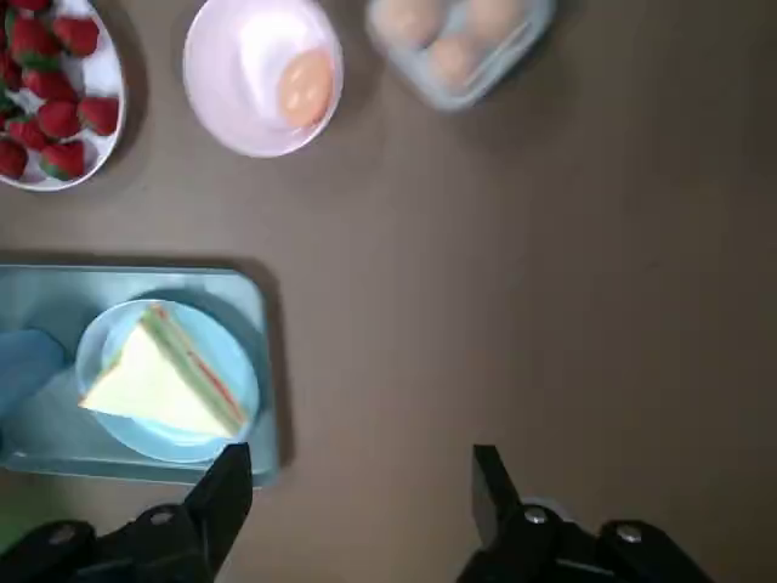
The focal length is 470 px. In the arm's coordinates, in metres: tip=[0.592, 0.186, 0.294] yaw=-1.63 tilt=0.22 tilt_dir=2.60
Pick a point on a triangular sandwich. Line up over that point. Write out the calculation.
Triangular sandwich: at (164, 381)
Spot straight below the gripper: (414, 256)
Error right in the picture: about -0.226 m
Error up in the picture: about -0.109 m
Picture right, in the arm's axes = (cos(yaw), sin(yaw)) = (cos(-1.63), sin(-1.63)) = (-0.059, -0.998)
Picture up, in the arm's axes = (-sin(yaw), cos(yaw)) = (0.998, -0.059)
Move = error right * picture right + error up * picture up = -0.226 * (-0.059, -0.998) + (-0.109) * (0.998, -0.059) = (-0.095, 0.232) m
Goal = tip + move = (0.592, 0.186) + (-0.095, 0.232) = (0.497, 0.418) m
Distance to move = sqrt((-0.095)^2 + 0.232^2) = 0.251 m
Lined up already (within 0.02 m)? 0.251 >= 0.02, so no
